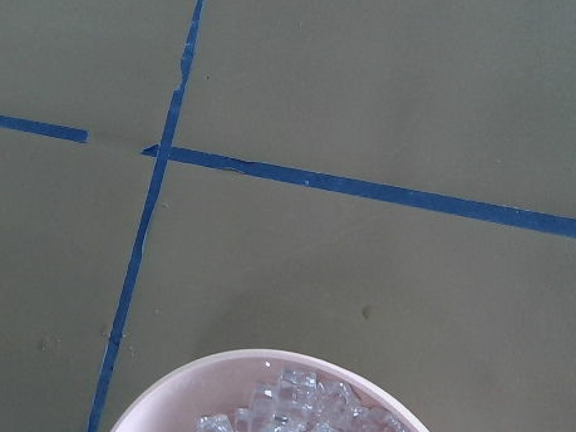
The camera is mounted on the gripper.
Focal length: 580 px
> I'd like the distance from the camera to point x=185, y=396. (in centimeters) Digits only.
30.4
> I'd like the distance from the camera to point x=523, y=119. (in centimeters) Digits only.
32.9
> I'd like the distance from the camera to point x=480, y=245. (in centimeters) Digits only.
32.9
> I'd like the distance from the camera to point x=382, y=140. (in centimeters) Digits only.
36.0
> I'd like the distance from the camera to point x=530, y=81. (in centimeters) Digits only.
33.1
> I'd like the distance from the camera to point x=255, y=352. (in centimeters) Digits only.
26.8
